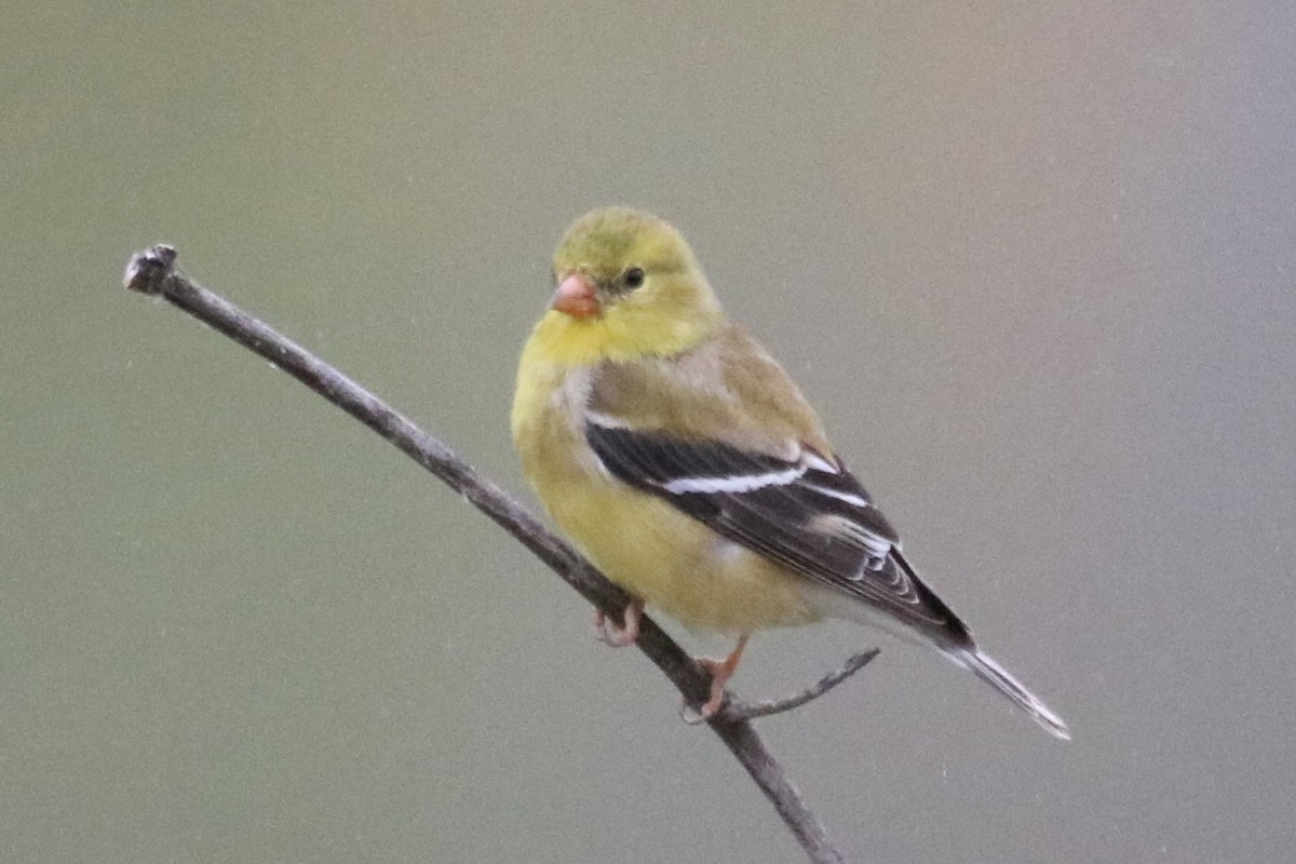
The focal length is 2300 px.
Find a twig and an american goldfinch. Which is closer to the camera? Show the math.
Twig: pixel (804, 694), depth ≈ 34.2 cm
American goldfinch: pixel (702, 463), depth ≈ 40.3 cm
Depths: 34.2 < 40.3
Closer: twig
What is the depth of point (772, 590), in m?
0.40
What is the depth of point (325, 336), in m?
0.50
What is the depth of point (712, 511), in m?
0.40
